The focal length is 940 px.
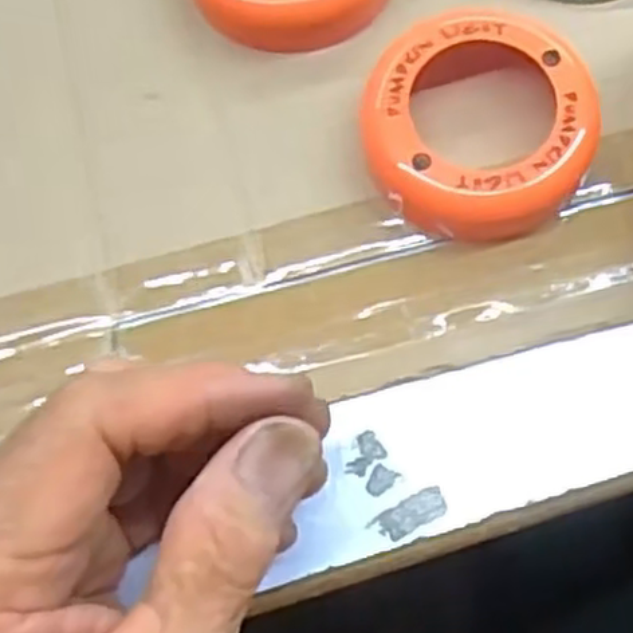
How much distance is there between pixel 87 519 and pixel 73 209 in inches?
4.72

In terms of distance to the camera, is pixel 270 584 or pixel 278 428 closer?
pixel 278 428

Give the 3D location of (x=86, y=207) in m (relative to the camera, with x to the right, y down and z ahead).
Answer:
(-0.068, -0.033, 0.286)

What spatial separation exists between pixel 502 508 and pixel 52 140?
6.81 inches

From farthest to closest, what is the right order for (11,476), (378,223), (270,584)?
(378,223) → (270,584) → (11,476)

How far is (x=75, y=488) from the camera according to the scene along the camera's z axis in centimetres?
19.0

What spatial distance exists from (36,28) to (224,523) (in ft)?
0.61

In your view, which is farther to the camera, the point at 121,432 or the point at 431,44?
the point at 431,44

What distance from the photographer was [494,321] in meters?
0.26

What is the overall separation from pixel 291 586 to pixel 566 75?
0.16 meters

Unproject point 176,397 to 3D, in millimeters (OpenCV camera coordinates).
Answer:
(-29, 17, 201)

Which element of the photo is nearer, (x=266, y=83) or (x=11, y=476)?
(x=11, y=476)

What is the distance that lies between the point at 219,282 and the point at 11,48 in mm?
105

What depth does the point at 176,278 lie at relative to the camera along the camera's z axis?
0.901 ft

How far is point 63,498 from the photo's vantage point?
0.19 metres

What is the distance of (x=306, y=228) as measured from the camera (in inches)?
10.93

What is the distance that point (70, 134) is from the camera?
0.963 ft

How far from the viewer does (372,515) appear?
0.25m

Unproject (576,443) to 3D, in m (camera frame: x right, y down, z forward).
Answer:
(0.071, 0.035, 0.253)

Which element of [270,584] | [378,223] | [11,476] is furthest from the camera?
[378,223]

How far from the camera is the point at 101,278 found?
27.5 centimetres

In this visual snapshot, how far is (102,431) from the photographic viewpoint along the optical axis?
192 mm

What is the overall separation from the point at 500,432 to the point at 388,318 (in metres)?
0.04
